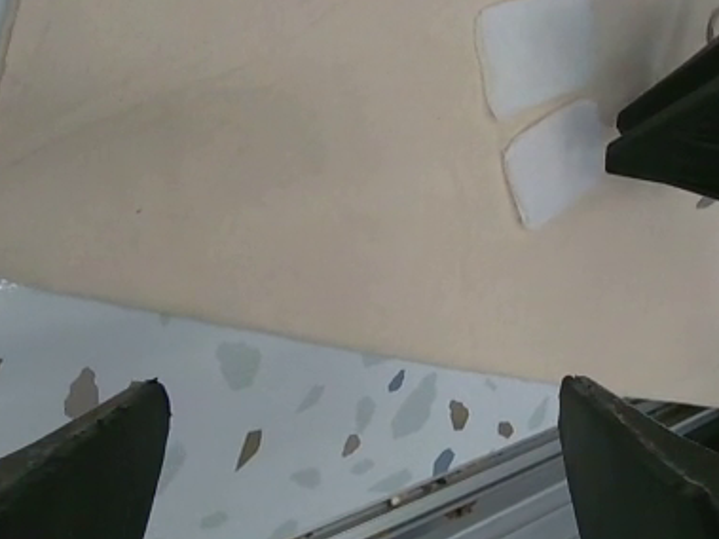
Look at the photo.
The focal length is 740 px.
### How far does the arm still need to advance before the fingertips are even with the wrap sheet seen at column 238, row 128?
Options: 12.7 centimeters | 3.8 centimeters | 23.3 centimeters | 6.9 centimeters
12.7 centimeters

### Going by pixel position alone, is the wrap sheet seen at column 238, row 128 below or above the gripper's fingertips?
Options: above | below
above

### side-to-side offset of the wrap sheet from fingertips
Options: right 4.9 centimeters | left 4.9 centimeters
left 4.9 centimeters

